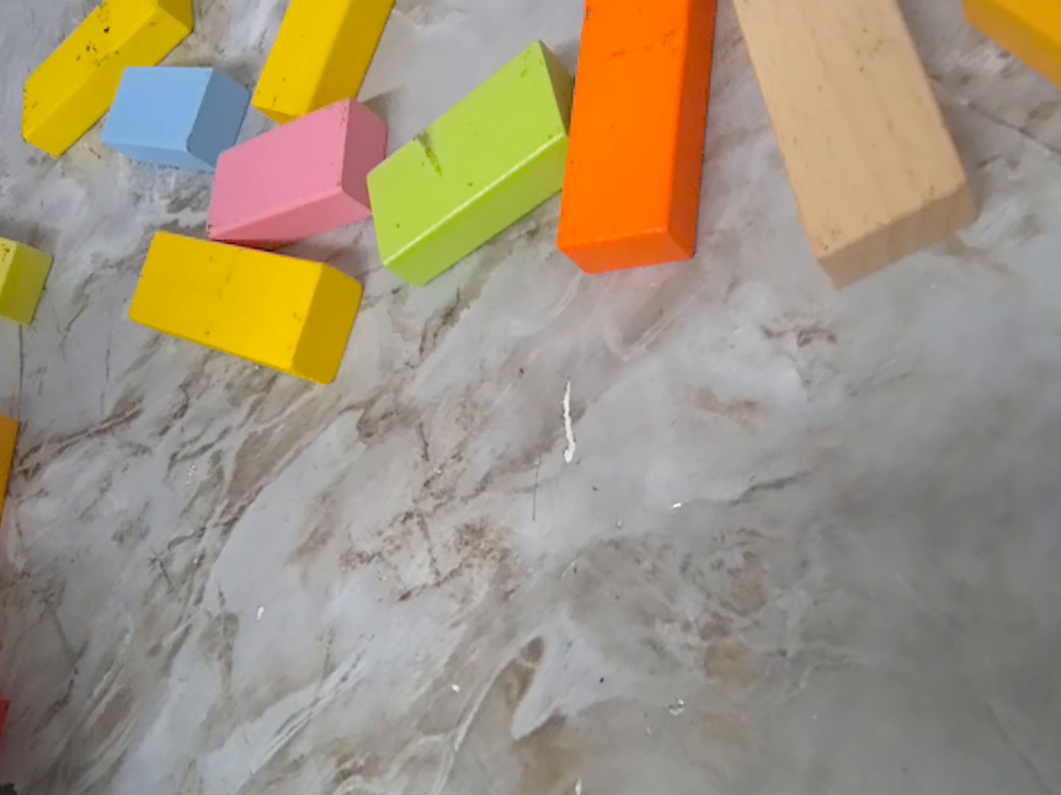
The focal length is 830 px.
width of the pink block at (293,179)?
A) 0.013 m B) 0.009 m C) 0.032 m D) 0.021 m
C) 0.032 m
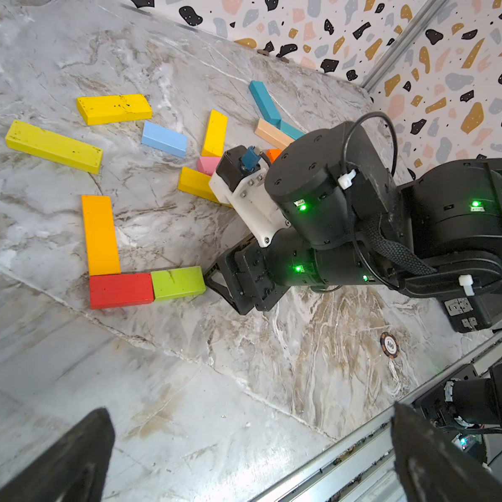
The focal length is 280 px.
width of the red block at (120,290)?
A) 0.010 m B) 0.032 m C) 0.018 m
B) 0.032 m
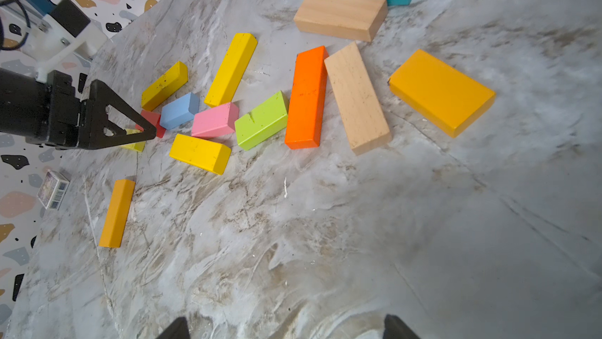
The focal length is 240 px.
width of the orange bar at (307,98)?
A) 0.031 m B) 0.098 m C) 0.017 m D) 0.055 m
A) 0.031 m
